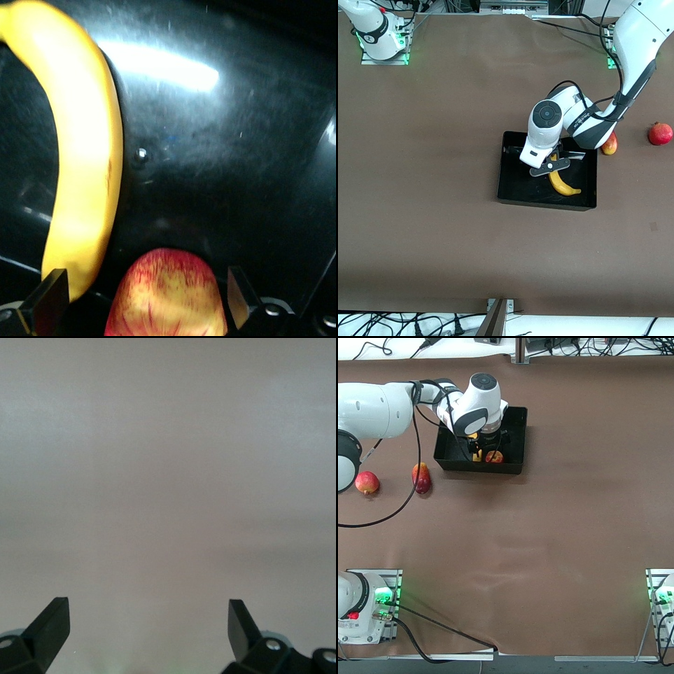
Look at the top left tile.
**Question:** distance from camera to the apple @ 169,294? Write numbers in words.
**Answer:** Fourteen centimetres

**Question:** is point 20,178 behind point 273,14 depth-wise
Yes or no?
**Answer:** Yes

**Question:** how far behind point 124,293, depth-wise, is point 76,19? Write numbers in words.
**Answer:** Three centimetres

